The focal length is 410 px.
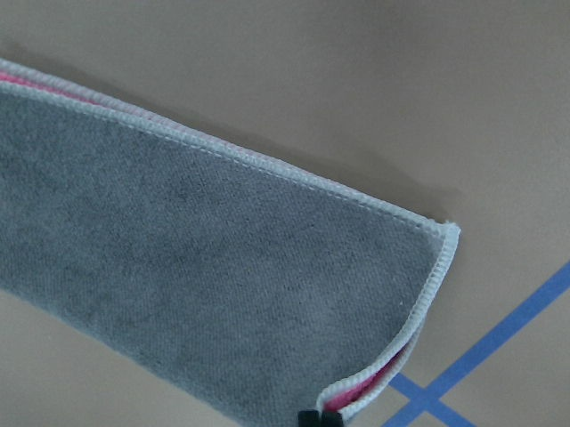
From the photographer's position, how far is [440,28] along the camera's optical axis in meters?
0.170

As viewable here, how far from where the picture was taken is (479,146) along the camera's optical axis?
7.19 inches

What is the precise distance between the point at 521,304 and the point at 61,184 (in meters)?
0.235

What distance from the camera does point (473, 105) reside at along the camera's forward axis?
0.178 meters

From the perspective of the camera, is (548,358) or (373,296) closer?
(373,296)

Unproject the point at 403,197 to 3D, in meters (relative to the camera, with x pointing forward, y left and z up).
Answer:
(0.194, -0.056, 0.007)

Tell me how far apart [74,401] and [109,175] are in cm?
16.0

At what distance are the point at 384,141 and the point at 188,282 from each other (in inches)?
4.53

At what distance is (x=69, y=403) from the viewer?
0.263m

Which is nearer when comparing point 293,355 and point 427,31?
point 427,31

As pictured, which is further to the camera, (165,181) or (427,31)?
(165,181)

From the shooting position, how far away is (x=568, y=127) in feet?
0.577

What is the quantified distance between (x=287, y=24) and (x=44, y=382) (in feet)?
0.848

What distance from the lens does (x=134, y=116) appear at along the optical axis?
7.57 inches

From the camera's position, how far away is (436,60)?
17.4 cm

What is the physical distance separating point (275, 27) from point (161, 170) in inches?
3.30

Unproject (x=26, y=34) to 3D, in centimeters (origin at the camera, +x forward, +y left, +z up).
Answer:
(19.0, 12.0, 8.3)

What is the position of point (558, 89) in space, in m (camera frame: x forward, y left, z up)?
(0.172, -0.115, 0.052)

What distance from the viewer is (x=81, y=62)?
19.2 cm

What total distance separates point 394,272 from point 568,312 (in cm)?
9.2

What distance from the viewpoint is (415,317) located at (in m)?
0.181
